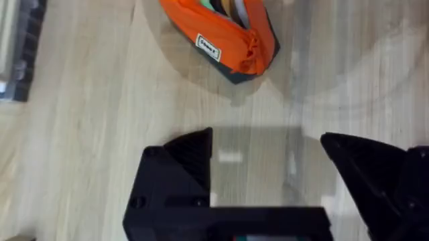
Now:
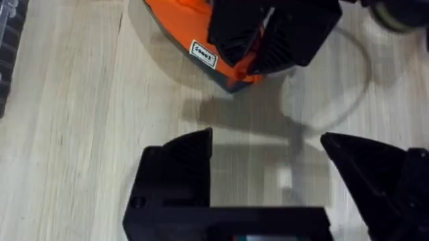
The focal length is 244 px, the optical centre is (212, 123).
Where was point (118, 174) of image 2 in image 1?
[128, 156]
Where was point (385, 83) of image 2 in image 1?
[391, 76]
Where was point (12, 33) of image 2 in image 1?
[34, 23]
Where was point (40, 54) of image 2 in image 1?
[59, 43]
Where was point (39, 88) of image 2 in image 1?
[59, 75]
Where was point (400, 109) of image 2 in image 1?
[404, 103]
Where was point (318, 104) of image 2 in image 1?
[320, 96]
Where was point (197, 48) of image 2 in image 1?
[202, 41]
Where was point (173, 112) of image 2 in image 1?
[180, 101]
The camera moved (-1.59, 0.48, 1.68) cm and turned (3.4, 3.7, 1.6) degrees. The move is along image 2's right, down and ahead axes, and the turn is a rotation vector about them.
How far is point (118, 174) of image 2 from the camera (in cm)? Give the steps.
Same point in image 1: (128, 156)
Lens distortion: small
With the camera's turn undone = (128, 156) rotated by (-3.4, -3.7, -1.6) degrees = (110, 175)
Parallax in x = 110 - 118 = -8 px, too small to triangulate
Estimated depth ~ 30.2 cm
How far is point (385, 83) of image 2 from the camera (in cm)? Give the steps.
Same point in image 1: (391, 76)
Lens distortion: small
With the camera's turn undone = (391, 76) rotated by (-3.4, -3.7, -1.6) degrees = (365, 88)
Parallax in x = 365 - 385 = -20 px
Pixels from centre = 365 - 212 = 153 px
Depth = (focal length * move right - pixels from centre * move ahead) / parallax = (244 * (-1.59) - 153 * 1.68) / (-20) = (-387.96 - 257.04) / (-20) = -645 / (-20) = 32.2 cm
